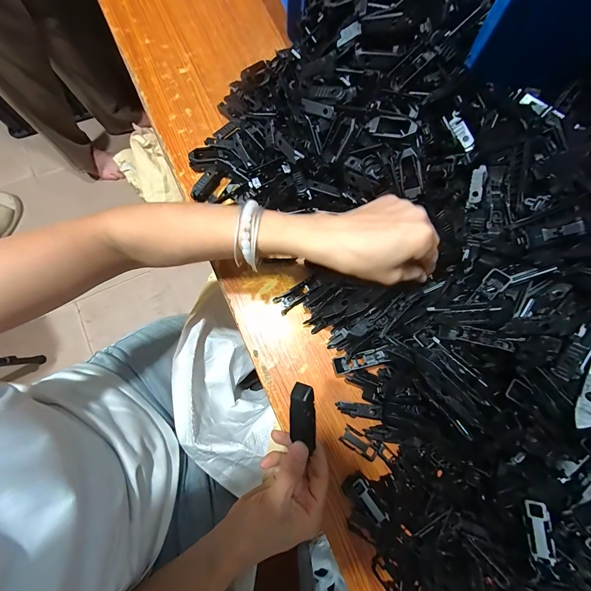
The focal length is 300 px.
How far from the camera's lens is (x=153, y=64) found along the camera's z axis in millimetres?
432

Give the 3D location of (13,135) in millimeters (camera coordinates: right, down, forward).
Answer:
(-979, -554, 1028)

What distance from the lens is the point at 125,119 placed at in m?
1.00

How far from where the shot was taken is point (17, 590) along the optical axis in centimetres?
16.9

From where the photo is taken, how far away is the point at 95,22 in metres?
0.73

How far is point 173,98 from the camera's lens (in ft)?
1.39

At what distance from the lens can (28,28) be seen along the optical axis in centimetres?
60.9

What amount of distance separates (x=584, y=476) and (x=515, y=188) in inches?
10.13

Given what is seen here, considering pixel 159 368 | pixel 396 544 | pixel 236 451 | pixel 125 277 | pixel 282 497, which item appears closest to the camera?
pixel 282 497

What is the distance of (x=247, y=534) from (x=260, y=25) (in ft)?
2.10

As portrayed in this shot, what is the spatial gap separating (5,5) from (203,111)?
1.772 feet

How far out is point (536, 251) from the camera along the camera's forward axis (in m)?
0.26

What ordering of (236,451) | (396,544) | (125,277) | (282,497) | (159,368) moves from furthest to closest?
(125,277)
(159,368)
(236,451)
(396,544)
(282,497)

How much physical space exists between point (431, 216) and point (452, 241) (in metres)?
0.03

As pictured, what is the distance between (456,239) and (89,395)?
1.452 feet

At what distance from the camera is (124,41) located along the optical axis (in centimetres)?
44.0

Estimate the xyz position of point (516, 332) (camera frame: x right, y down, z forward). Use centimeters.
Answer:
(19.4, 3.3, 26.1)

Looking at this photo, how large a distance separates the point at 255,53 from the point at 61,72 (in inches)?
27.84

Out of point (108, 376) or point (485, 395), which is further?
point (108, 376)

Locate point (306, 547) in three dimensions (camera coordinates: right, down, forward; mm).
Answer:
(27, 622, 733)

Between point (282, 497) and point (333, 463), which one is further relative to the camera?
point (333, 463)

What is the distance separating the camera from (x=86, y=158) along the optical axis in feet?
3.05
